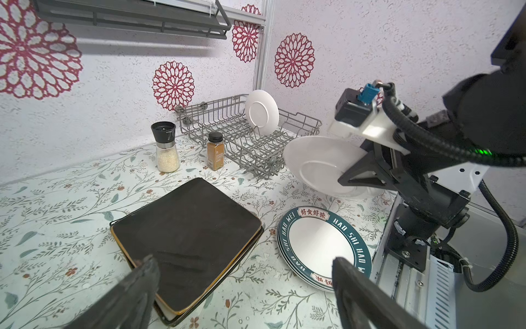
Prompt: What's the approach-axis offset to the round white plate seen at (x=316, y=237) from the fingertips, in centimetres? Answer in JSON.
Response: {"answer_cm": 23.3}

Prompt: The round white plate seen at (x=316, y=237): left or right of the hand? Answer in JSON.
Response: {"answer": "right"}

